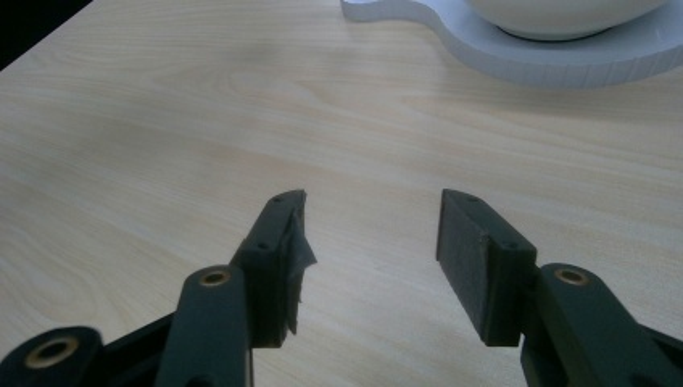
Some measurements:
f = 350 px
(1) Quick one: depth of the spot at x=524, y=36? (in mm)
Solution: 201 mm.
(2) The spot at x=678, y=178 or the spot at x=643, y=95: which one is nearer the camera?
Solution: The spot at x=678, y=178.
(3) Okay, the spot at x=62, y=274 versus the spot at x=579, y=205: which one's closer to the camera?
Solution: The spot at x=579, y=205.
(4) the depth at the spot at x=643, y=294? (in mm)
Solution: 127 mm.
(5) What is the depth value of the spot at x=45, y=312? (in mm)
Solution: 196 mm.
